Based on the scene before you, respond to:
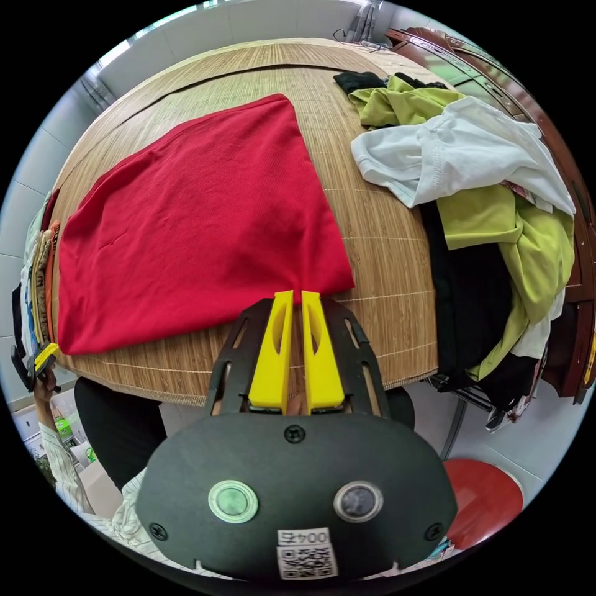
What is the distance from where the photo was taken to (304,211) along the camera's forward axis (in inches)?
7.22

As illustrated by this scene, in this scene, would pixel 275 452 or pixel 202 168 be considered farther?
pixel 202 168

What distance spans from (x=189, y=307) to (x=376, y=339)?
0.748 feet

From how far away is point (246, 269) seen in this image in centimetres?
18.4

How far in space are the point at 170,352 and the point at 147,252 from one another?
0.480 feet

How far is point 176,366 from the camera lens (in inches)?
7.21

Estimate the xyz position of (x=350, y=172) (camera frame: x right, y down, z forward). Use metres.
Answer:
(0.074, -0.184, 0.200)

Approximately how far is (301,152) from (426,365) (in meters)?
0.349

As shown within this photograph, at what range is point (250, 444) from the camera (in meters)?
0.042

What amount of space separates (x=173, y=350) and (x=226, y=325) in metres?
0.087

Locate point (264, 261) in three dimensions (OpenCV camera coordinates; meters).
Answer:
(-0.038, -0.045, 0.183)

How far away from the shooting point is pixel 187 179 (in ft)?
0.622

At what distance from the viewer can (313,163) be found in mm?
200

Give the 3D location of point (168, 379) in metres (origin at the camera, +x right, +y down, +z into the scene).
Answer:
(-0.178, 0.105, 0.181)

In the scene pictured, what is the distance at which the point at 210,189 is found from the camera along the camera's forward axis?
0.191 m

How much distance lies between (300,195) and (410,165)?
181 mm

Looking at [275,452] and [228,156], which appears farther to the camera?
[228,156]

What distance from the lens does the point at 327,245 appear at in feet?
0.598

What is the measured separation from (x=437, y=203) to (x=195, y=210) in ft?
1.138

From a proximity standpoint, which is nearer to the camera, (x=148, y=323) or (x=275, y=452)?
(x=275, y=452)

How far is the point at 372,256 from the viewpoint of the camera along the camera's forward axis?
0.197 metres
